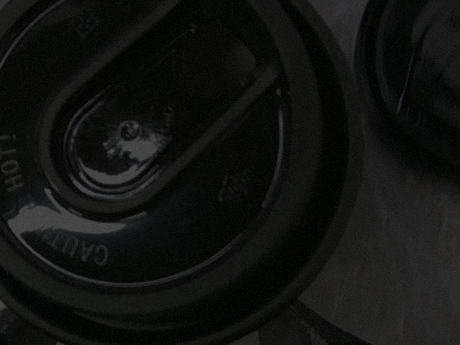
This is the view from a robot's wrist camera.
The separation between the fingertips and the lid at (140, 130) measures 6 centimetres.
